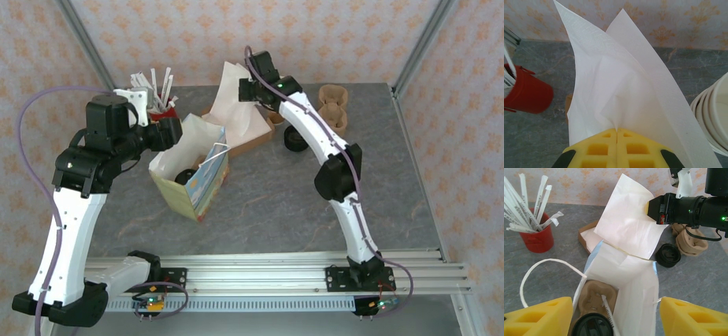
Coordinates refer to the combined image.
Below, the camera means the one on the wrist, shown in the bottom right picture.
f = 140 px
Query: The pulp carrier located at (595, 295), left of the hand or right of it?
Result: Left.
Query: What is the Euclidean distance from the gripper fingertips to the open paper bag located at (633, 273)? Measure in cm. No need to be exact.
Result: 22 centimeters.
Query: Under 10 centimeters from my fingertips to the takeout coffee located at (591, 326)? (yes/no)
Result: No.
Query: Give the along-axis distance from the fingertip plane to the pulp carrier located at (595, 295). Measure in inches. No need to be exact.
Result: 11 inches.
